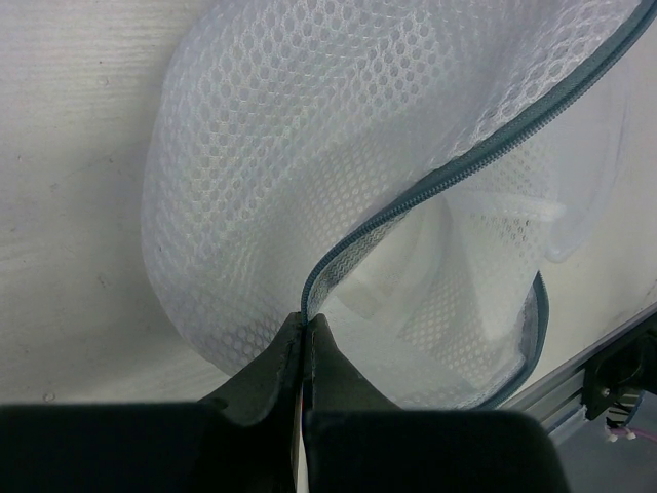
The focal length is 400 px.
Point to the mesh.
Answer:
(298, 154)

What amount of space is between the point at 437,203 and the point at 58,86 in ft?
0.54

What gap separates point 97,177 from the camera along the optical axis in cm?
13.6

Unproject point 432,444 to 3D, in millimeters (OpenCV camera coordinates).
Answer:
(8, 15, 32)

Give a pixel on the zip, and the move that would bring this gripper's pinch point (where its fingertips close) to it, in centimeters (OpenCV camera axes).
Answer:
(463,169), offset (4.9, -5.0, -2.0)

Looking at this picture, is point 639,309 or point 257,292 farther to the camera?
point 639,309

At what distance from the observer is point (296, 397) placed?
7.5 centimetres

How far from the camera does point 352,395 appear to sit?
0.250 ft

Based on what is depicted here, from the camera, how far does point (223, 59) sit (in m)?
0.14

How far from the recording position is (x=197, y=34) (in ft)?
0.46

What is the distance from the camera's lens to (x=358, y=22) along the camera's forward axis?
159 millimetres

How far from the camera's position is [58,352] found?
14.2cm

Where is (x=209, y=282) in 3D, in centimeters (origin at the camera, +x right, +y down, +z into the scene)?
(-4.8, 1.3, 15.3)

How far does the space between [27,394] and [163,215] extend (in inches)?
3.12

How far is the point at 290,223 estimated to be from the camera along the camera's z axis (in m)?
0.17

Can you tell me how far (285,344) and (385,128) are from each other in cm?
10.3

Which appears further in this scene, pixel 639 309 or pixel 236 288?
pixel 639 309

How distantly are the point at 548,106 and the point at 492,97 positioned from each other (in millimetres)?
18

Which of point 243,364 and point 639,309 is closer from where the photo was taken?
point 243,364
